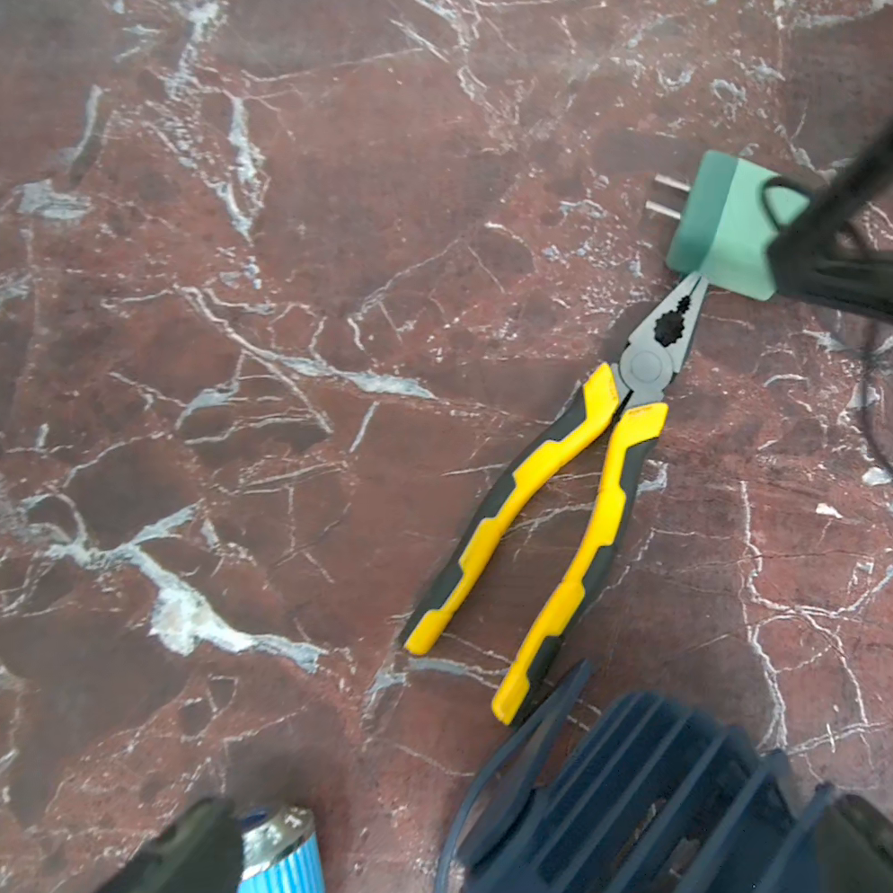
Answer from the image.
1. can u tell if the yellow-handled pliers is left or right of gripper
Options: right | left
right
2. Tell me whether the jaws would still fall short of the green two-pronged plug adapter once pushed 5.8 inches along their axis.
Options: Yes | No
Yes
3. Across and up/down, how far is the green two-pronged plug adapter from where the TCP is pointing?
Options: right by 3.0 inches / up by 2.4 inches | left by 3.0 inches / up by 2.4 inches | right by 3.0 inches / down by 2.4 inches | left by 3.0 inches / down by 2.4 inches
right by 3.0 inches / up by 2.4 inches
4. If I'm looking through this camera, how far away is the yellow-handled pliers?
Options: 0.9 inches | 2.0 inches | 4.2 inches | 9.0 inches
9.0 inches
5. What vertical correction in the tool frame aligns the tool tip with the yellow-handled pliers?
Up by 0.4 inches.
